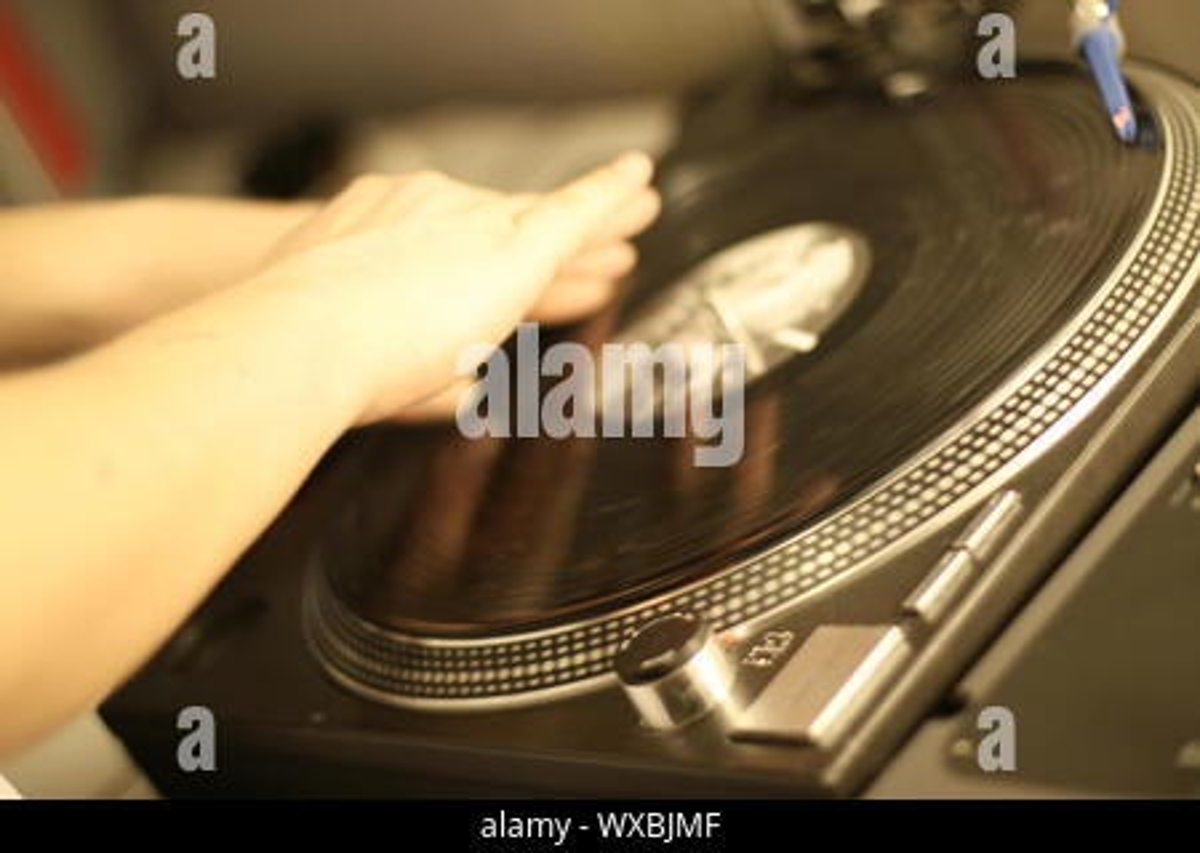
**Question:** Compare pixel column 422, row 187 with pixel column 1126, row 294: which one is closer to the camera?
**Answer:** Pixel column 1126, row 294.

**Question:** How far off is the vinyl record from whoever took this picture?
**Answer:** Roughly 0.633 m.

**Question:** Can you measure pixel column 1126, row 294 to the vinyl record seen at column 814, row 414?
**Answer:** Roughly 0.096 m.

